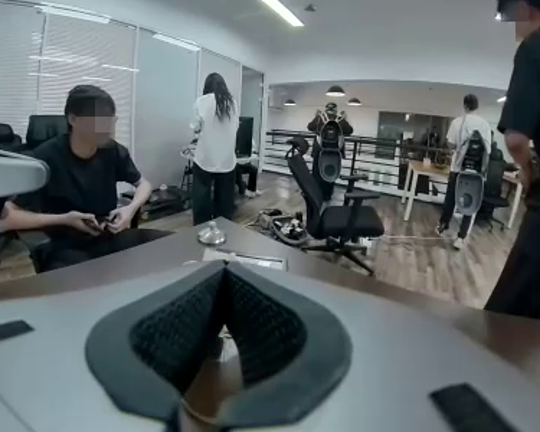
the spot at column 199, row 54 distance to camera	259 centimeters.
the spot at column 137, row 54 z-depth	184 centimeters.
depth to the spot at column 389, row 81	336 centimeters.
